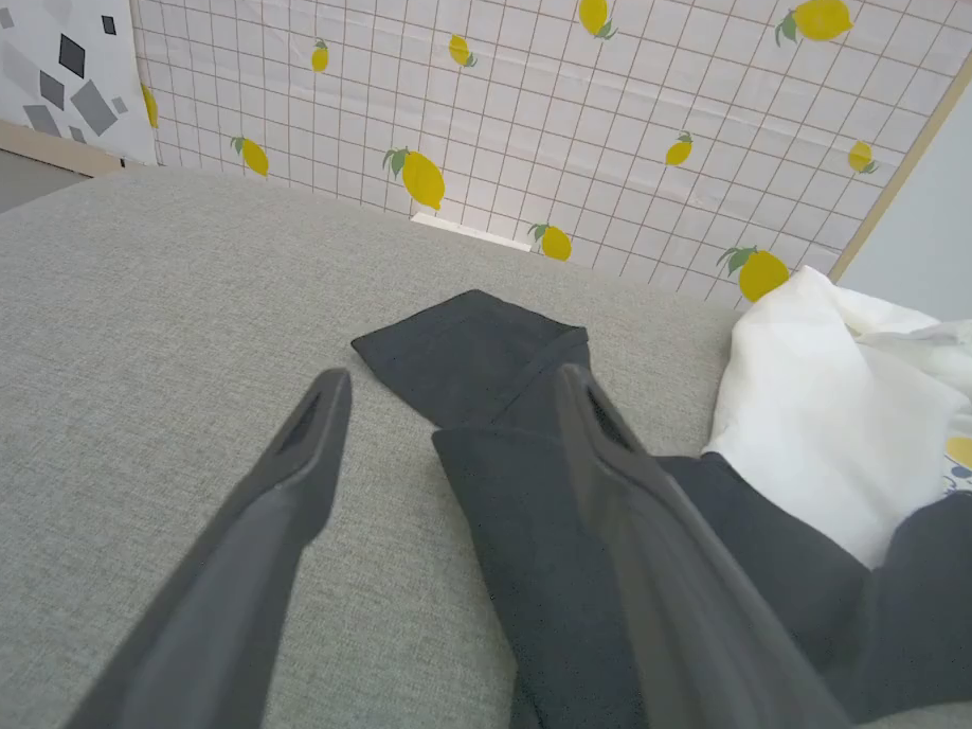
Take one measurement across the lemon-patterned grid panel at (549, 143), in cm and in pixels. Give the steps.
Actual size ≈ 121.2 cm
Opposite edges: (157, 143), (916, 143)
Apparent size = 916 − 157 = 759 px
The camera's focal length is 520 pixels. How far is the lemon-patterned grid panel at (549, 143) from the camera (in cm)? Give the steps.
Depth = focal length × actual size / apparent size = 520 × 121.2 / 759 = 83.0 cm
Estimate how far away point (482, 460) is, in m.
0.214
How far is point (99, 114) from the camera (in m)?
1.000
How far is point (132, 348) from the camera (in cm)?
25.4
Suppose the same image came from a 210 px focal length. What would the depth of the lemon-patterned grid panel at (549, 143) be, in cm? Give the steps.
Depth = focal length × actual size / apparent size = 210 × 121.2 / 759 = 33.5 cm
